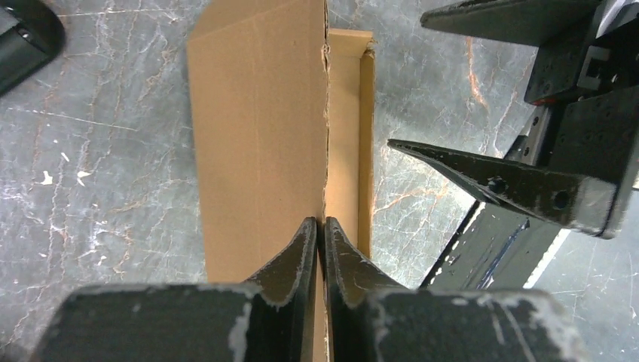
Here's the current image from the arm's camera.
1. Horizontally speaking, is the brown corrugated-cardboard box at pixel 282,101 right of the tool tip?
no
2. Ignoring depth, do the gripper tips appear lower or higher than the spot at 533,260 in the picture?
Higher.
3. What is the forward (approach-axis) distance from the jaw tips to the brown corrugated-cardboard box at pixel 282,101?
About 45 millimeters.
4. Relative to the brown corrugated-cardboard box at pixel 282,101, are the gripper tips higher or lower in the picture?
Lower.
